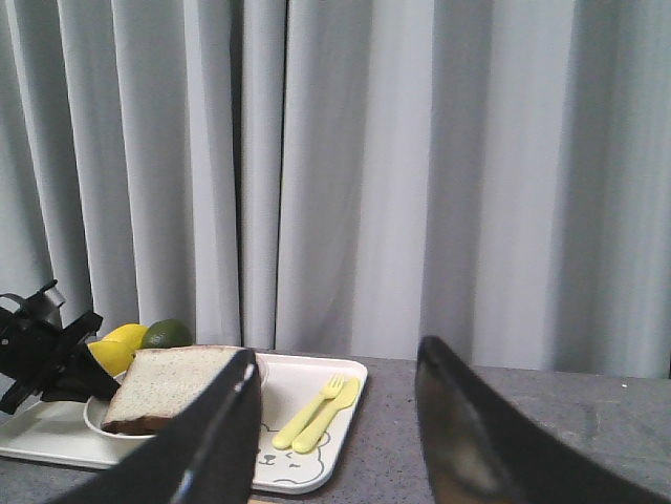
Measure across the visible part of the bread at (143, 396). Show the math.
True size ≈ 13.9 cm
Endpoints: (109, 431), (194, 346)
Apparent size = sqrt((194 - 109)^2 + (431 - 346)^2) = 120 px
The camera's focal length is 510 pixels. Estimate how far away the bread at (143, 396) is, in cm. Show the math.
Distance from the camera = focal length * true size / apparent size = 510 * 13.9 / 120 = 59.1 cm
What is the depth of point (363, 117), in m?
0.750
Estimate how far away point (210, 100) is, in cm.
72.4
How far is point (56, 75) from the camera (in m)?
0.811
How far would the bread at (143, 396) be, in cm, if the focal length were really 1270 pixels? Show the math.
Distance from the camera = focal length * true size / apparent size = 1270 * 13.9 / 120 = 147.1 cm
